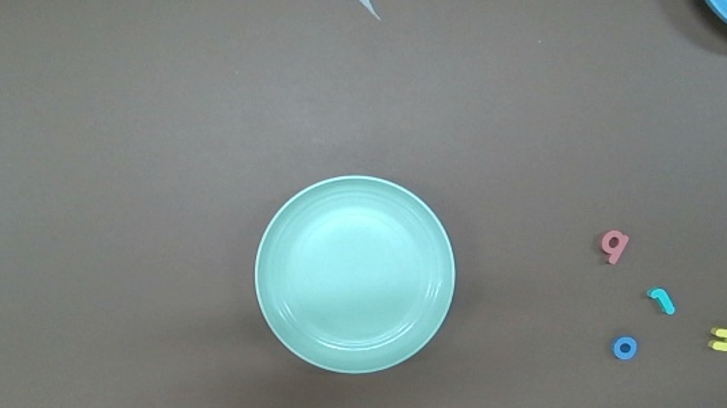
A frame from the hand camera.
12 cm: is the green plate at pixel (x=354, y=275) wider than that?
Yep
